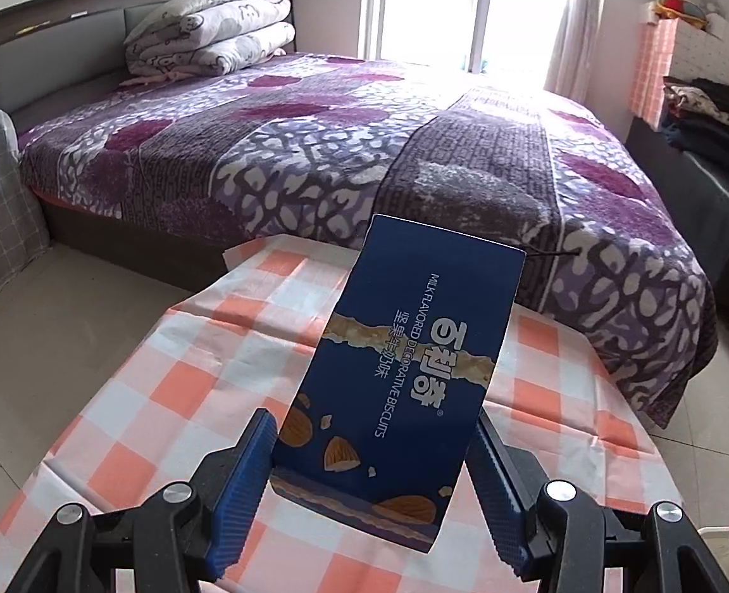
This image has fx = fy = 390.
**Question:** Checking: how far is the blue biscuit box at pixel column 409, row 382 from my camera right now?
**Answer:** roughly 4.2in

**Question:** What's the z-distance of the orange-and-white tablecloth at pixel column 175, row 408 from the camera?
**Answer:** roughly 13.2in

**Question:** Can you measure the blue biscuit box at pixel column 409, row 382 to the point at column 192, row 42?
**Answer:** roughly 64.6in

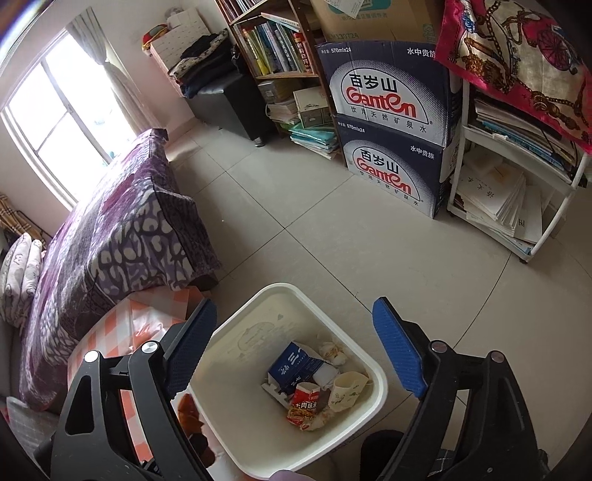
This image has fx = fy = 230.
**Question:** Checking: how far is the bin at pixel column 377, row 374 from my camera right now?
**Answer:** roughly 8.1in

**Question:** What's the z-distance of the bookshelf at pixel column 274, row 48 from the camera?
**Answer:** roughly 25.4in

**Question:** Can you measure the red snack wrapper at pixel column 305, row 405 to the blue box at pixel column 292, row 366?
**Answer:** roughly 3.5in

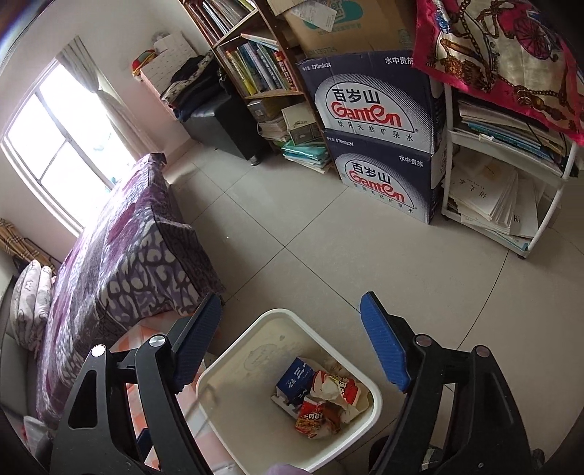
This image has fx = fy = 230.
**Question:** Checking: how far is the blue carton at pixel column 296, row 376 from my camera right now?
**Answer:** roughly 16.6in

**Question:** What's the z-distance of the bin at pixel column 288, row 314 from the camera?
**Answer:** roughly 12.1in

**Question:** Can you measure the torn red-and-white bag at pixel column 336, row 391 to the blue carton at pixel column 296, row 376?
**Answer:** roughly 4.0in

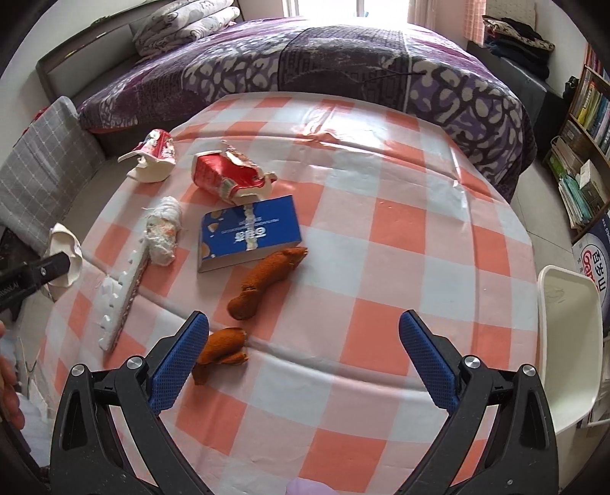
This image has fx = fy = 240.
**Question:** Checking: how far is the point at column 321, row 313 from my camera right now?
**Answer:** roughly 7.3in

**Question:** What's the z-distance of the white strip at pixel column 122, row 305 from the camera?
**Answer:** roughly 7.3in

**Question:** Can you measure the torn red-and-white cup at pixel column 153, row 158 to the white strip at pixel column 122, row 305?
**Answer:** roughly 7.6in

